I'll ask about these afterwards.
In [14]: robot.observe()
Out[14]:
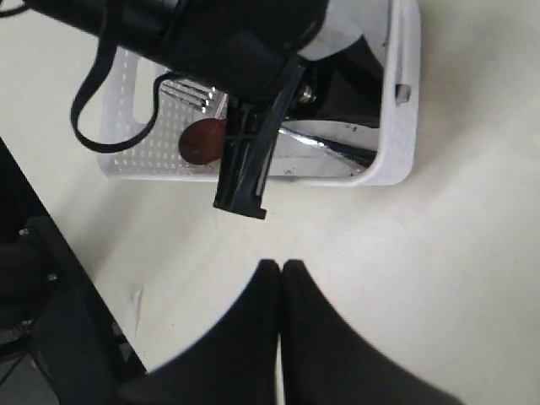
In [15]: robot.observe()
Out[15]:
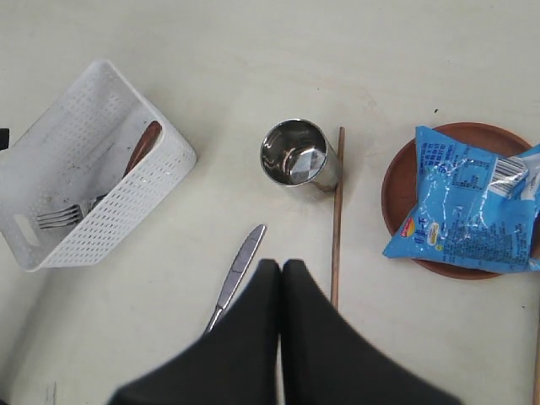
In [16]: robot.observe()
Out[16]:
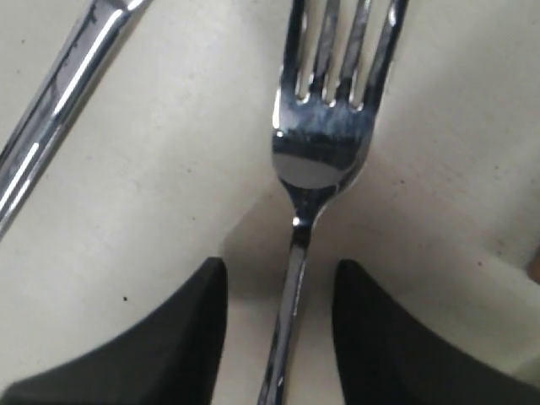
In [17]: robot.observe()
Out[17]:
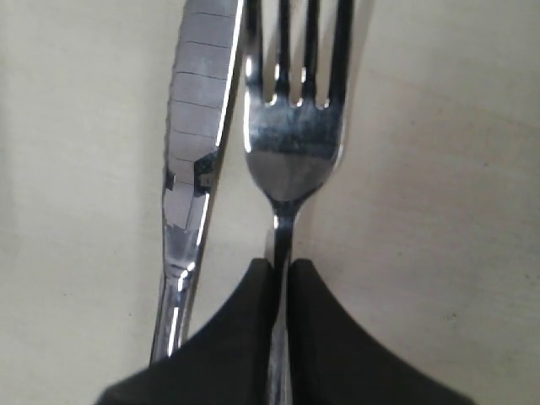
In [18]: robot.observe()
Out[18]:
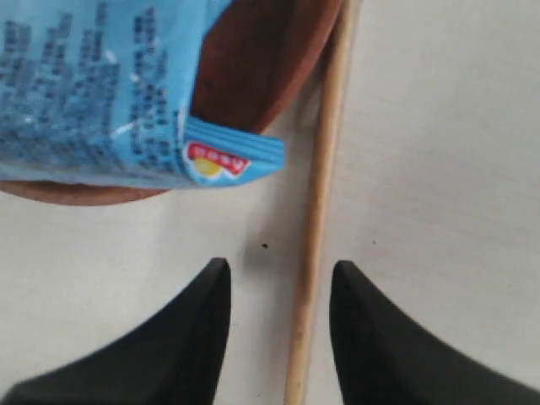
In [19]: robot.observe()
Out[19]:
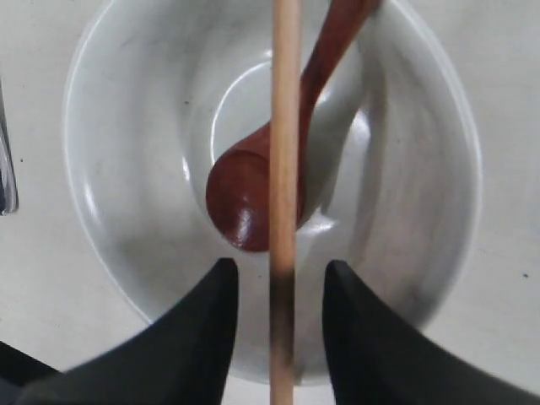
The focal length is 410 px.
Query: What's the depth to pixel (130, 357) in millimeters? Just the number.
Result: 66
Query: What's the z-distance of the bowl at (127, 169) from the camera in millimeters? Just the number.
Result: 156
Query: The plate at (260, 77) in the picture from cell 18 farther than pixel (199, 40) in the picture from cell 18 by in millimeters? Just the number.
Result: 44
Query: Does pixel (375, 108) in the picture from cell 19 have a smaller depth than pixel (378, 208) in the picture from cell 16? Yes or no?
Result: no
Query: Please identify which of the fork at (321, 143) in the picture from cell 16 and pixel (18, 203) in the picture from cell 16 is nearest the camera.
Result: fork at (321, 143) in the picture from cell 16
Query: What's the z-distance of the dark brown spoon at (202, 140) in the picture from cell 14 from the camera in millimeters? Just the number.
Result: 357
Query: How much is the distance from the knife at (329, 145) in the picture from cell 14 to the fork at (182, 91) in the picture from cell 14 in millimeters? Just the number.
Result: 150
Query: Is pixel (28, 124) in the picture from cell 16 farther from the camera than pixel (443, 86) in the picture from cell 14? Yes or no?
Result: no
